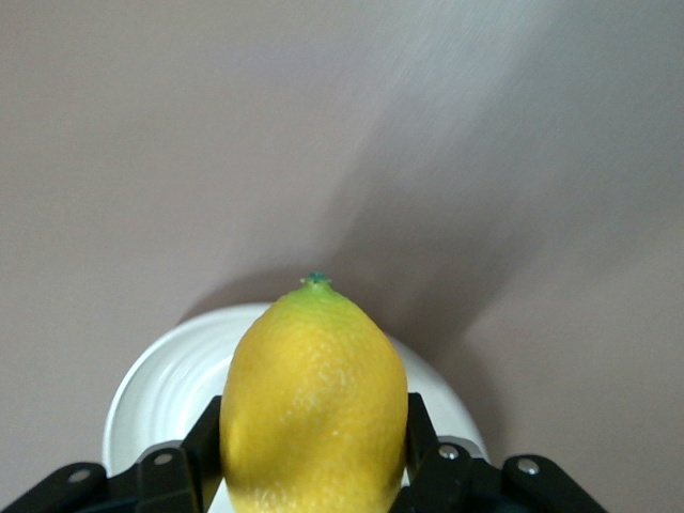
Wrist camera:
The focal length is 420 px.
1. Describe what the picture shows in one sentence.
A yellow lemon with a green tip sits between two black gripper fingers, with a round white dish behind it on a plain greyish surface.
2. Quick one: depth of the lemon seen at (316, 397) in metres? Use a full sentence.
The lemon seen at (316, 397) has a depth from the camera of 0.110 meters.
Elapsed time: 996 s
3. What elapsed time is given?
996 s
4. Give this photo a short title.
Lemon in a gripper
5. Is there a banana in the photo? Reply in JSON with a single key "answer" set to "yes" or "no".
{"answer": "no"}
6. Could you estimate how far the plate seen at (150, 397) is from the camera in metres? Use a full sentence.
The plate seen at (150, 397) lies at roughly 0.209 meters from the camera.
